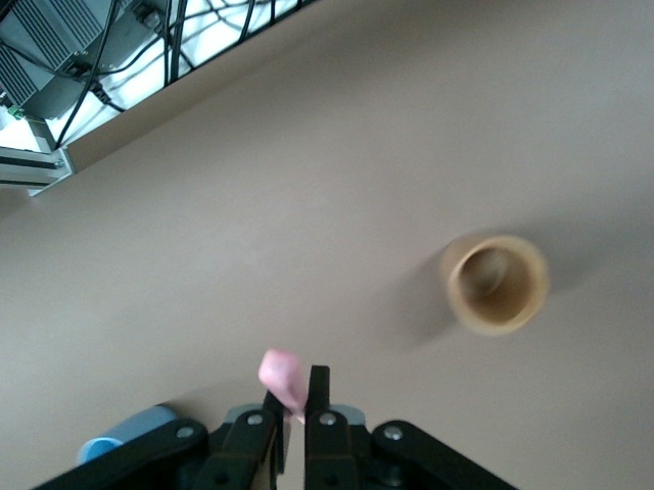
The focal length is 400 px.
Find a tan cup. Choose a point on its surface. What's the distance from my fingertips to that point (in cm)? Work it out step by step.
Where the fingertips would meet: pixel (303, 390), depth: about 16.4 cm
Tan cup: pixel (496, 278), depth: about 45.6 cm
Forward = object depth - fingertip depth = 45.6 - 16.4 = 29.2 cm
Right of the fingertips: about 20.3 cm
Down from the fingertips: about -2.3 cm
Straight-line distance = sqrt(forward^2 + right^2 + down^2) = sqrt(29.2^2 + 20.3^2 + (-2.3)^2) = 35.6 cm
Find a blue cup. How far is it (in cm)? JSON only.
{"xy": [146, 421], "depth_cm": 51.5}
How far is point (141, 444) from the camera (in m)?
0.105
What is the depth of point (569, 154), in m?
0.436
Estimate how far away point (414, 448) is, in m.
0.103
